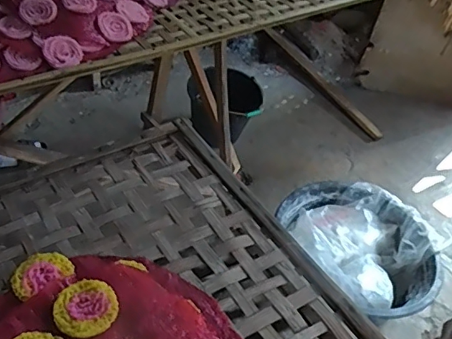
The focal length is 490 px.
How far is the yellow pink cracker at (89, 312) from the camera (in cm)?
63.1
